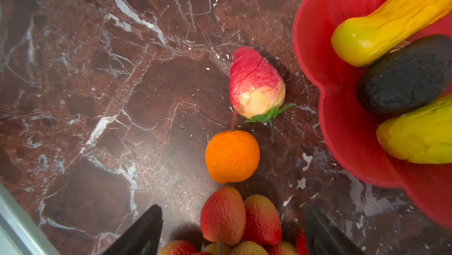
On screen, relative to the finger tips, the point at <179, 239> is lower.
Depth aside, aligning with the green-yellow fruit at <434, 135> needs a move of 15.4 cm right and 1.7 cm up.
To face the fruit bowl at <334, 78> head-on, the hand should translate 11.0 cm right and 3.9 cm up.
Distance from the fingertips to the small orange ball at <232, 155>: 4.8 cm.
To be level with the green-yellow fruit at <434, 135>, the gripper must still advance 4.5 cm.
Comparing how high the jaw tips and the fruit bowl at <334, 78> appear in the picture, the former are lower.
